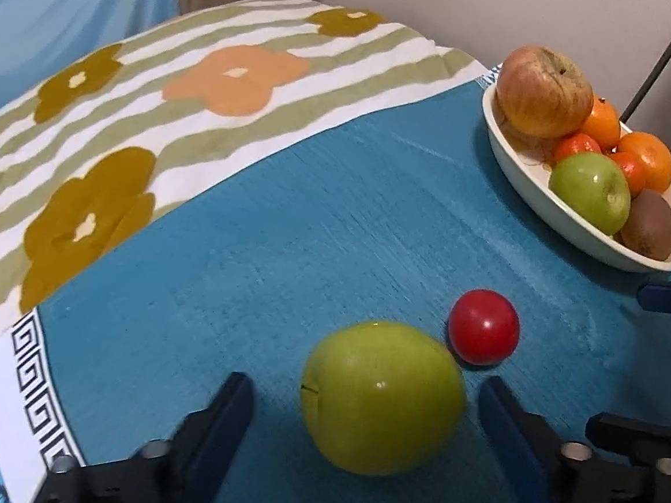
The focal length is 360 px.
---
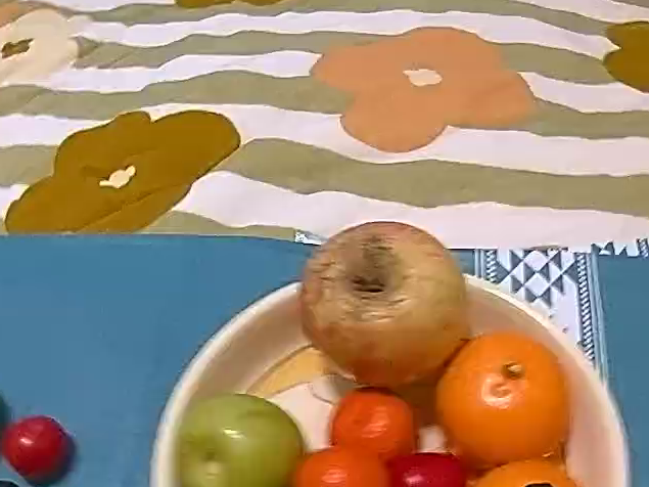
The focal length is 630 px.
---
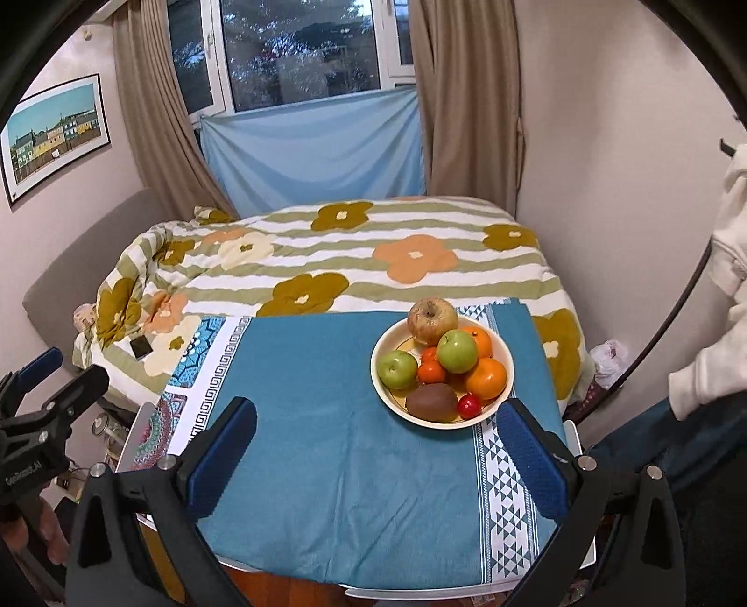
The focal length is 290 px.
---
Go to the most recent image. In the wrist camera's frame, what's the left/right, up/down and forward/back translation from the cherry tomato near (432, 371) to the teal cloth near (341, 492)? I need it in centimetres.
left: 11.2 cm, then down: 13.8 cm, then back: 5.8 cm

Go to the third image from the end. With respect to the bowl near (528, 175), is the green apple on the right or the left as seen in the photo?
left

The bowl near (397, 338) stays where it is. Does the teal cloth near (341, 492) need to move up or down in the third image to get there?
up

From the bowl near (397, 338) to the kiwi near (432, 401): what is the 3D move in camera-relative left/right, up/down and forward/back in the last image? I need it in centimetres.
right: 3.3 cm, then down: 7.0 cm, then back: 10.8 cm

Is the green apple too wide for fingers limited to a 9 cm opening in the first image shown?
nope

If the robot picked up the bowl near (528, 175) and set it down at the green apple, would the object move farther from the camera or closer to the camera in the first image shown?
closer

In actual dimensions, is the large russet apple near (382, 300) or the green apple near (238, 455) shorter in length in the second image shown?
the green apple

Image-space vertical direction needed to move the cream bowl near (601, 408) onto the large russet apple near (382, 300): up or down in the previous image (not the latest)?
up

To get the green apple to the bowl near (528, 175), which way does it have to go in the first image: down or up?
up

